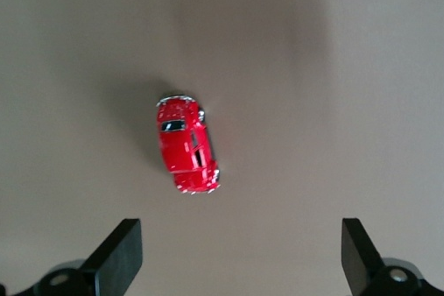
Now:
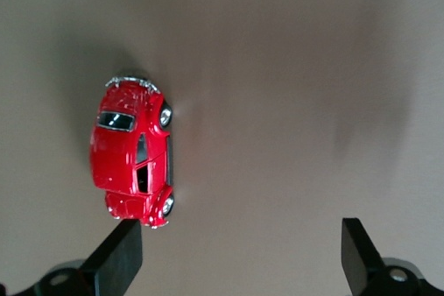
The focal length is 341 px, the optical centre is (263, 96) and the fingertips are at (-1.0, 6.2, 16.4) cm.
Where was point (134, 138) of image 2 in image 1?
[187, 134]
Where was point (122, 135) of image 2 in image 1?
[178, 133]
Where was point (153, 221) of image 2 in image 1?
[210, 185]
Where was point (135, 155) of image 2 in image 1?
[190, 144]
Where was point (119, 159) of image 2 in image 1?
[180, 150]
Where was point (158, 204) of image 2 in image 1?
[211, 173]
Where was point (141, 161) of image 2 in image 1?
[194, 147]
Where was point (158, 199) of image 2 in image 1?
[209, 170]
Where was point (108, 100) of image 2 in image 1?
[161, 114]
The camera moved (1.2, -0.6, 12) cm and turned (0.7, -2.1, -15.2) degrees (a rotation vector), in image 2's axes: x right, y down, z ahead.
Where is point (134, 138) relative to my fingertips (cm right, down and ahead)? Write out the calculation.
Same point in image 1: (187, 134)
Lens distortion: small
Without the rotation = (187, 134) rotated by (-0.7, 2.1, 15.2) degrees = (192, 118)
Shift in x = 192 - 134 = 58 px
Pixels from centre = 192 - 263 = -71 px
Depth = (focal length * move right - pixels from centre * move ahead) / shift = (341 * 1.2 - (-71) * 12) / 58 = (409.2 - (-852)) / 58 = 1261.2 / 58 = 21.7 cm
Right of the camera = (x - centre x) * depth / focal length = (134 - 263) * 21.7 / 341 = -8.2 cm
Down from the camera = (y - centre y) * depth / focal length = (138 - 96) * 21.7 / 341 = 2.7 cm
From the fingertips = (right, down, depth) - fingertips = (-8.2, 2.7, 21.7) - (-1.0, 6.2, 16.4) = (-7.2, -3.5, 5.3) cm
Is that point where the fingertips would close? no
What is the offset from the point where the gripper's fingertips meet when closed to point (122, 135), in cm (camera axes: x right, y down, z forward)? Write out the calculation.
Same point in image 1: (178, 133)
Lens distortion: small
Without the rotation = (178, 133) rotated by (-0.7, 2.1, 15.2) degrees = (184, 115)
Shift in x = 184 - 122 = 62 px
Pixels from centre = 184 - 263 = -79 px
Depth = (focal length * move right - pixels from centre * move ahead) / shift = (341 * 1.2 - (-79) * 12) / 62 = (409.2 - (-948)) / 62 = 1357.2 / 62 = 21.9 cm
Right of the camera = (x - centre x) * depth / focal length = (122 - 263) * 21.9 / 341 = -9.1 cm
Down from the camera = (y - centre y) * depth / focal length = (135 - 96) * 21.9 / 341 = 2.5 cm
From the fingertips = (right, down, depth) - fingertips = (-9.1, 2.5, 21.9) - (-1.0, 6.2, 16.4) = (-8.1, -3.7, 5.5) cm
Is that point where the fingertips would close? no
